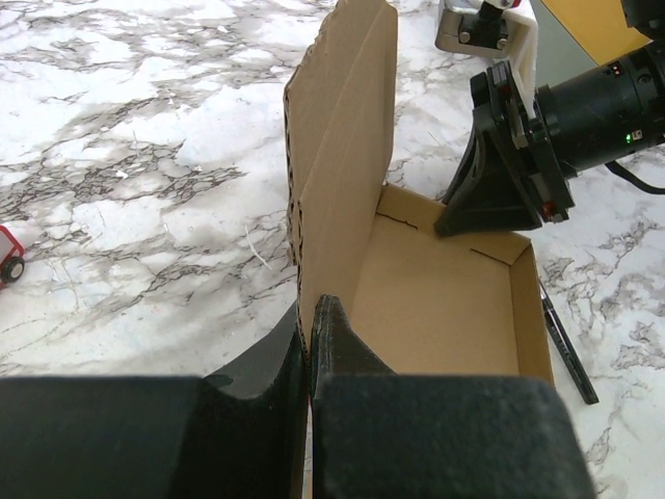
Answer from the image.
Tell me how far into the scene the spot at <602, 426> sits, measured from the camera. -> 30.4 centimetres
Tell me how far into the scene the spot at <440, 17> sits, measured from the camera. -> 21.0 centimetres
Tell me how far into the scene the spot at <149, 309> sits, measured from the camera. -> 26.2 centimetres
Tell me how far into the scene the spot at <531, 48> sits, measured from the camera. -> 21.3 centimetres
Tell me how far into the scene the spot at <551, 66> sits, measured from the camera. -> 41.4 centimetres
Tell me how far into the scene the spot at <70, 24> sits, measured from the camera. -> 36.3 centimetres
